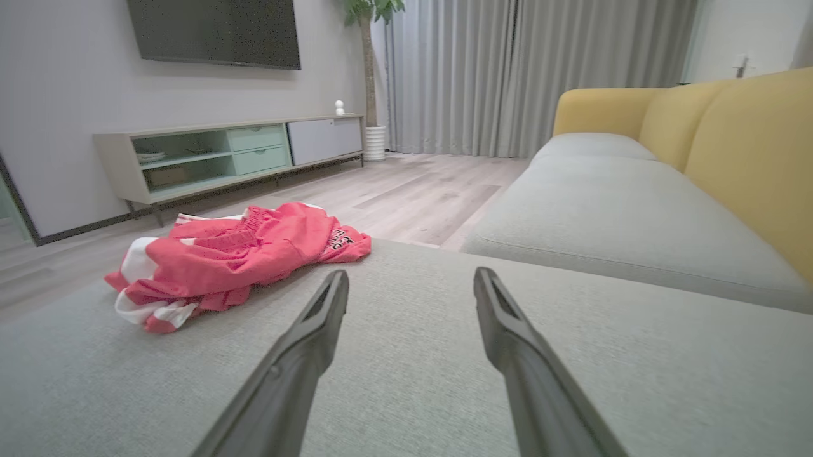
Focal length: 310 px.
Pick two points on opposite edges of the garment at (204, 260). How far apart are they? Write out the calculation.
Actual span ≈ 28.1 cm
Endpoints: (117, 295), (326, 214)
Span in pixels = sqrt((326 - 117)^2 + (295 - 214)^2) = 224 px
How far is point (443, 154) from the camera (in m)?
3.86
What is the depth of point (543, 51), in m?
3.07
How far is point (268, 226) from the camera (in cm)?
43.5
